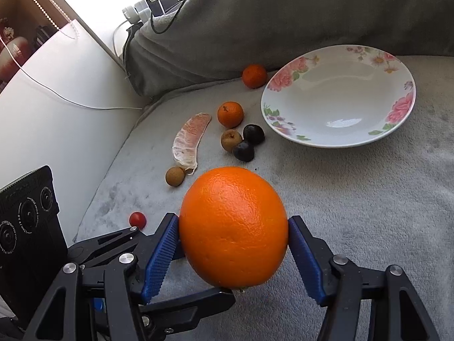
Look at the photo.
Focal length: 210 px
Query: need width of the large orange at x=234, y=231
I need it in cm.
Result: 5.7 centimetres.
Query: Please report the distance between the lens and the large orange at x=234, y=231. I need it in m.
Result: 0.090 metres.
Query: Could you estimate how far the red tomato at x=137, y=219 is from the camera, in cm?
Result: 25.4 centimetres.
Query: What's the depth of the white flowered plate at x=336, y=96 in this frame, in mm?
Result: 209 millimetres.
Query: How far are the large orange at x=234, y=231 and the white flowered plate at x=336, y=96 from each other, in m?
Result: 0.203 metres.
